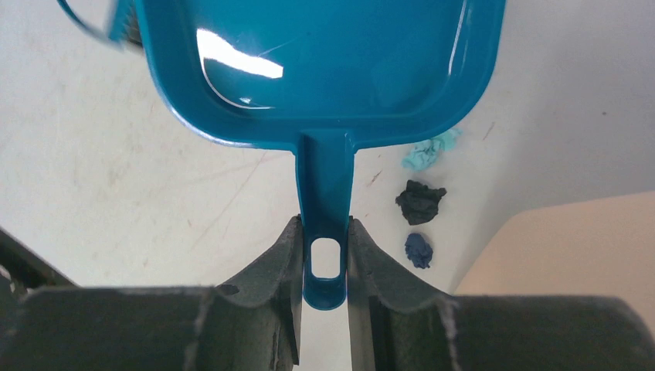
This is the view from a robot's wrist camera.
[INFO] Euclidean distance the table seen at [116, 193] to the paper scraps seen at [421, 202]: 316 millimetres
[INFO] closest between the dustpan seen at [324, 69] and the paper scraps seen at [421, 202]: the dustpan
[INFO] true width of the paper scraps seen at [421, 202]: 42 millimetres
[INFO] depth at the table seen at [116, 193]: 343 millimetres
